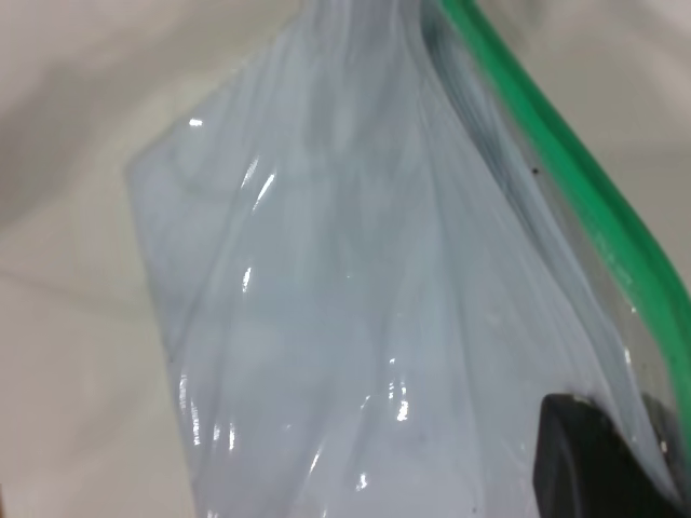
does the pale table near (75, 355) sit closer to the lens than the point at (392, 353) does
no
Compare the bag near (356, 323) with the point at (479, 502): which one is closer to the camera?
the point at (479, 502)
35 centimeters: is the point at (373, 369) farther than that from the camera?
no
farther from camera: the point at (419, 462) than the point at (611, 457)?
yes
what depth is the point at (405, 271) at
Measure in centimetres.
26.6 centimeters
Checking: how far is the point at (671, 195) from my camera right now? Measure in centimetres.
22.0 centimeters
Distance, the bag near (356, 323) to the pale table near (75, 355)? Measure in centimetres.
17.4 centimeters
